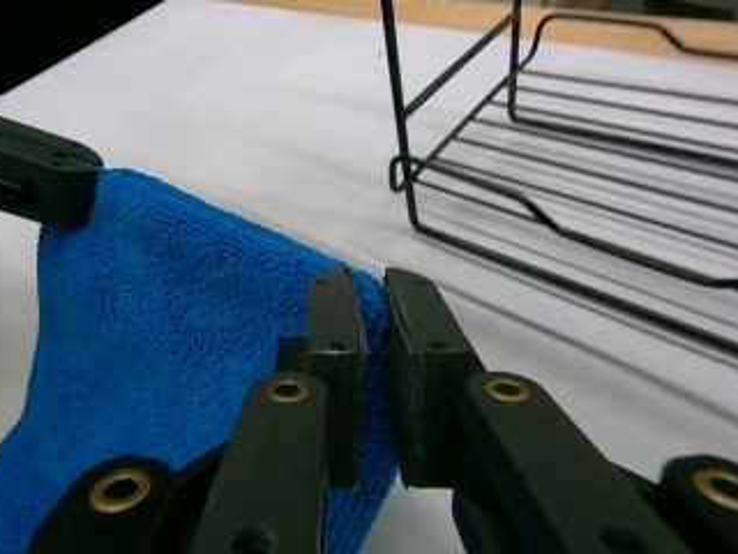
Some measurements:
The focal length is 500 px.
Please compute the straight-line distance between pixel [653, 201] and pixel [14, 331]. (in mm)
330 mm.
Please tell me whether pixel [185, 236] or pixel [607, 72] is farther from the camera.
Pixel [607, 72].
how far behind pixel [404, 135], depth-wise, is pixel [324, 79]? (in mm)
163 mm.
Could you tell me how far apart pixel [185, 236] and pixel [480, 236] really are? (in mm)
150 mm.
